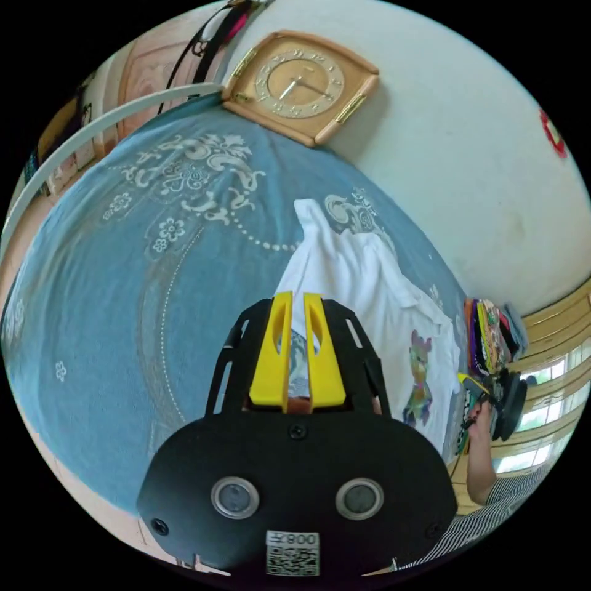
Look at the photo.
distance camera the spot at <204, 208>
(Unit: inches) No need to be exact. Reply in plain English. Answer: The spot at <204, 208> lies at roughly 12 inches from the camera.
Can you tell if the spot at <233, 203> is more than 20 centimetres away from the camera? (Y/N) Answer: Y
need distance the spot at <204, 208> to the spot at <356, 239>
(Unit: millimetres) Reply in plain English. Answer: The direct distance between the spot at <204, 208> and the spot at <356, 239> works out to 418 millimetres.
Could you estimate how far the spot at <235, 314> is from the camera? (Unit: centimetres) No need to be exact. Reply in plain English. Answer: The camera is separated from the spot at <235, 314> by 29 centimetres.
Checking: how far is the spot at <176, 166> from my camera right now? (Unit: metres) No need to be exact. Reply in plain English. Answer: The estimated depth of the spot at <176, 166> from the camera is 0.30 metres.
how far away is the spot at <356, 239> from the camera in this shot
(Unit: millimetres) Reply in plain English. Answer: The camera sees the spot at <356, 239> at a depth of 489 millimetres.
